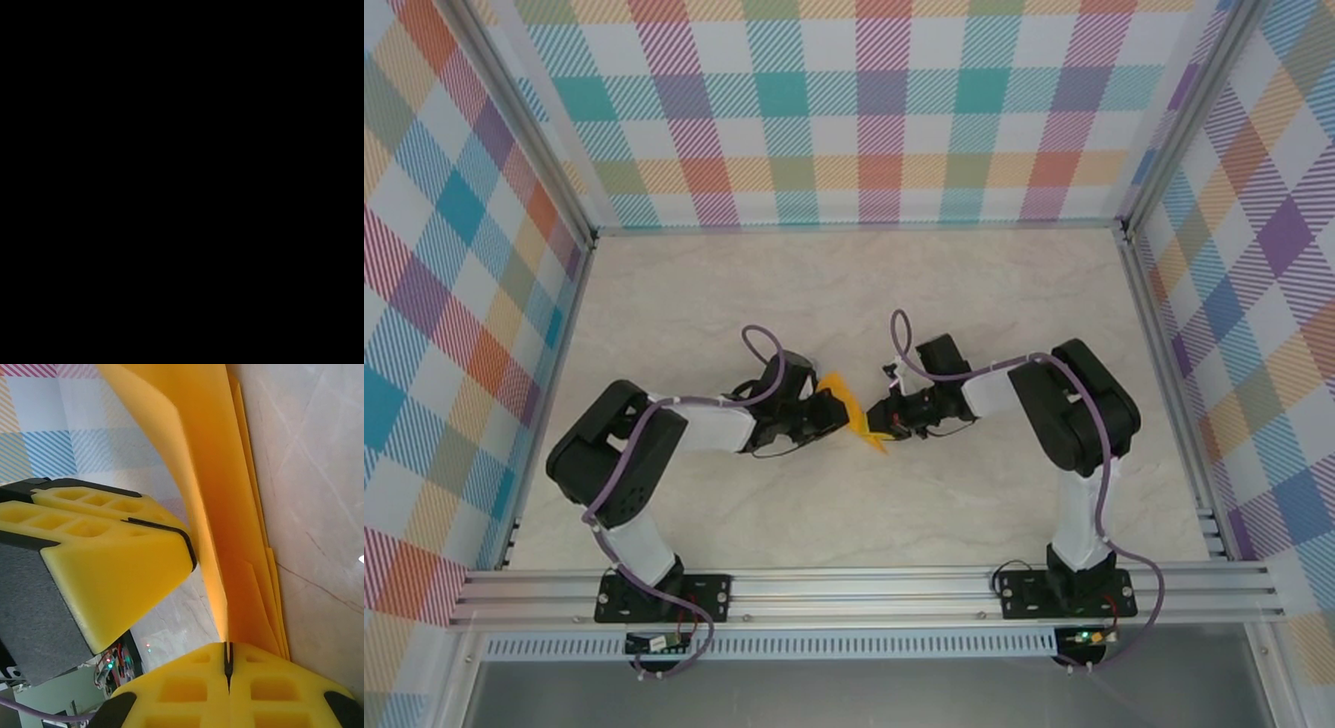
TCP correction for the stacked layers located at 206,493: 0.6 cm to the left; 5.0 cm up.
